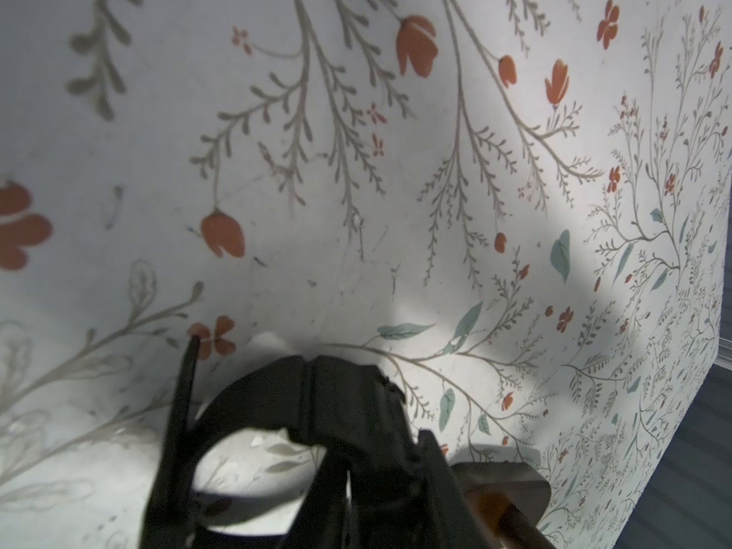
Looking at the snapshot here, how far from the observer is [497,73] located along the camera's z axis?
4.18 inches

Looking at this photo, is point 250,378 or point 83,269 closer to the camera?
point 83,269

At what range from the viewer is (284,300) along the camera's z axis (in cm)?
9.0

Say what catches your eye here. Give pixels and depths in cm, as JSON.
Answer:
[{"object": "watch", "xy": [270, 384], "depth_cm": 8.4}]

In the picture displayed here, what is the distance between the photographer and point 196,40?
0.065m

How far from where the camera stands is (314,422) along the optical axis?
7.2 centimetres

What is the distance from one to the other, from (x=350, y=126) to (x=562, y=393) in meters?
0.229

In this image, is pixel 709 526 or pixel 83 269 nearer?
pixel 83 269

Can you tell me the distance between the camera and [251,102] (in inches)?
2.85

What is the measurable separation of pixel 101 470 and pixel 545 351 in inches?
8.00

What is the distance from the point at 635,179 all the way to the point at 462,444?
18.0 cm

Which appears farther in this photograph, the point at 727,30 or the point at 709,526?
the point at 709,526

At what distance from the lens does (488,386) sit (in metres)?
0.161

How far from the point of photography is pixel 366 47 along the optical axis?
0.082 metres

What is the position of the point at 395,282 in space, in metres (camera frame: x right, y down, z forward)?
(0.011, 0.003, 0.109)

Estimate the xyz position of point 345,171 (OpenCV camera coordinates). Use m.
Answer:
(-0.006, -0.028, 0.089)

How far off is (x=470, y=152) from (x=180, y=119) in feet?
0.292

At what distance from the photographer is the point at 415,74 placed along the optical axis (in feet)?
0.298
